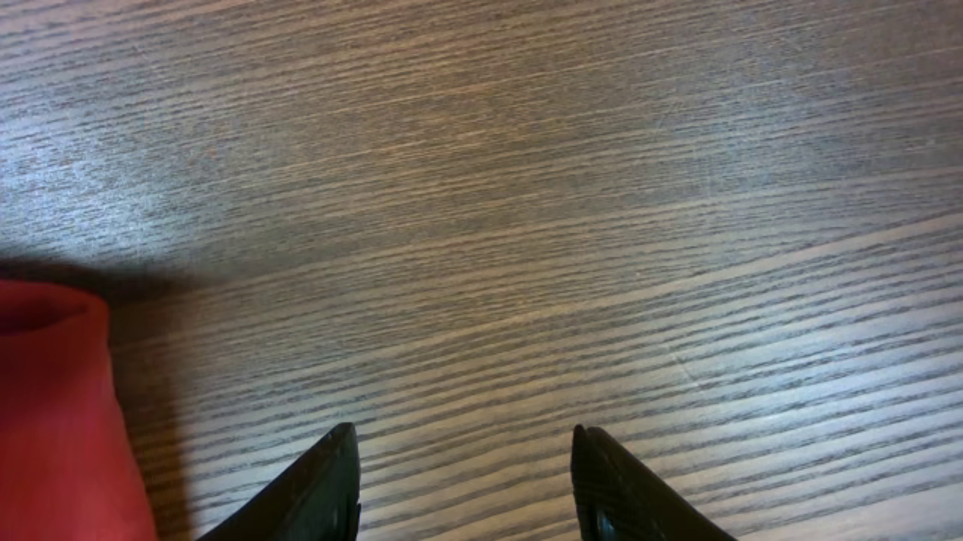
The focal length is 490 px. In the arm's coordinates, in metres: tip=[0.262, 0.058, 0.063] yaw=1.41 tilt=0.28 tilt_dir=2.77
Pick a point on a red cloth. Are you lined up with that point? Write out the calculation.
Red cloth: at (71, 486)
Where the gripper would land: (465, 336)
Offset right in the image ≈ -0.115 m
Offset up in the image ≈ -0.035 m
Image right, in the arm's axes = (cos(yaw), sin(yaw)) = (cos(1.41), sin(1.41)) = (0.160, 0.987)
Image up, in the arm's axes = (-sin(yaw), cos(yaw)) = (-0.987, 0.160)
Move = offset right · image right + offset up · image up = -0.115 · (0.160, 0.987) + (-0.035) · (-0.987, 0.160) = (0.016, -0.119) m
Target = tip + move = (0.262, 0.058) + (0.016, -0.119) = (0.278, -0.061) m
Distance to move = √(0.016² + (-0.119)²) = 0.120 m
Lined up (within 0.02 m)? 0.120 ≥ 0.02, so no
